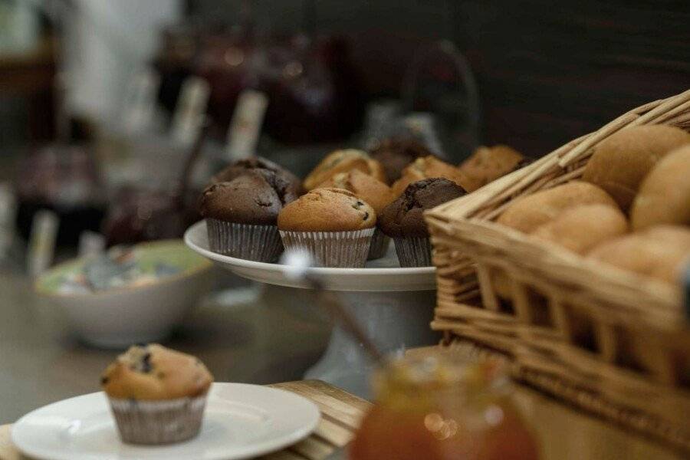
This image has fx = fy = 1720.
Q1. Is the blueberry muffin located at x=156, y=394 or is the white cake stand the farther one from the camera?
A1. the white cake stand

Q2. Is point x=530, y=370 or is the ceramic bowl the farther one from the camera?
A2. the ceramic bowl

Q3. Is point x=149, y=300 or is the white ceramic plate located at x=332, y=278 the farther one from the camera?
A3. point x=149, y=300

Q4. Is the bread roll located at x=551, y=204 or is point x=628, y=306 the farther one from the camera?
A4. the bread roll located at x=551, y=204

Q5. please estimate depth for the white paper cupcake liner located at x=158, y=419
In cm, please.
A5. 110 centimetres

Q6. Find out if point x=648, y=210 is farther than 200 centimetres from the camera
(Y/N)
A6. N

